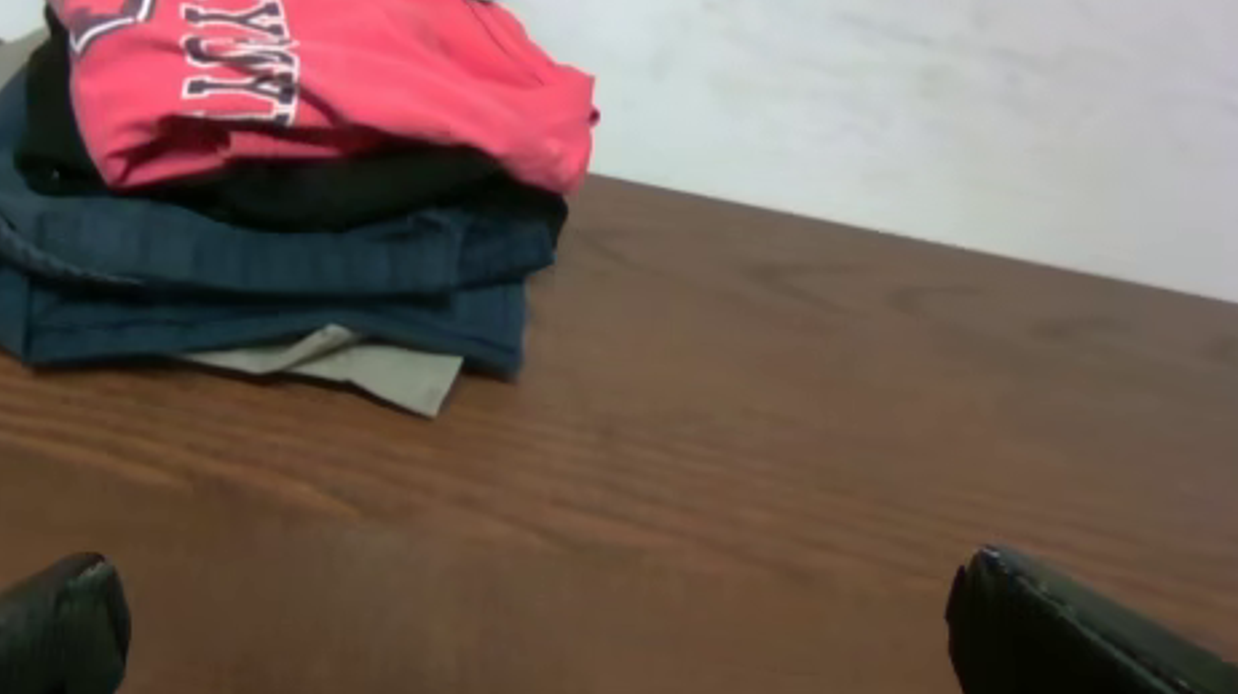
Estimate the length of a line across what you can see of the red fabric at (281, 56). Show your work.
Physical size ≈ 20.8 cm
Opposite edges: (72, 54), (552, 60)
Apparent size = √((552 − 72)² + (60 − 54)²) = 480 px
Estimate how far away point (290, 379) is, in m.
0.376
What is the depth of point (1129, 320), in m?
0.605
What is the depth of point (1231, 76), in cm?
57.6
